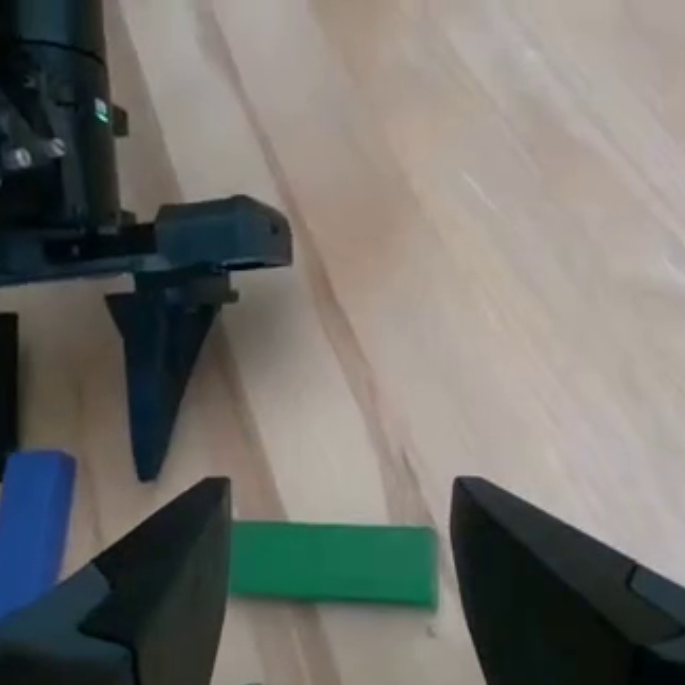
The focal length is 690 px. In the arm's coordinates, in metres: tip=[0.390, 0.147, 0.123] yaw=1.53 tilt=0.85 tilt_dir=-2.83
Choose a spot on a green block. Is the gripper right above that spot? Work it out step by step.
Green block: pixel (299, 561)
Going straight down, the gripper lands at: (453, 597)
Error right in the picture: about -0.046 m
Error up in the picture: about 0.011 m
Picture right, in the arm's axes = (cos(yaw), sin(yaw)) = (cos(1.53), sin(1.53)) = (0.041, 0.999)
Picture up, in the arm's axes = (-sin(yaw), cos(yaw)) = (-0.999, 0.041)
Move = error right * picture right + error up * picture up = -0.046 * (0.041, 0.999) + 0.011 * (-0.999, 0.041) = (-0.013, -0.046) m
New position = tip + move = (0.390, 0.147) + (-0.013, -0.046) = (0.377, 0.101) m
Length of the move = sqrt((-0.013)^2 + (-0.046)^2) = 0.048 m
Lined up (within 0.02 m)? 0.048 >= 0.02, so no
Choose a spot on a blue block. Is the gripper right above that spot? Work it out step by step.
Blue block: pixel (26, 552)
Going straight down, the gripper lands at: (453, 597)
Error right in the picture: about -0.151 m
Error up in the picture: about 0.020 m
Picture right, in the arm's axes = (cos(yaw), sin(yaw)) = (cos(1.53), sin(1.53)) = (0.041, 0.999)
Picture up, in the arm's axes = (-sin(yaw), cos(yaw)) = (-0.999, 0.041)
Move = error right * picture right + error up * picture up = -0.151 * (0.041, 0.999) + 0.020 * (-0.999, 0.041) = (-0.026, -0.150) m
New position = tip + move = (0.390, 0.147) + (-0.026, -0.150) = (0.364, -0.003) m
Length of the move = sqrt((-0.026)^2 + (-0.150)^2) = 0.152 m
Lined up (within 0.02 m)? 0.152 >= 0.02, so no
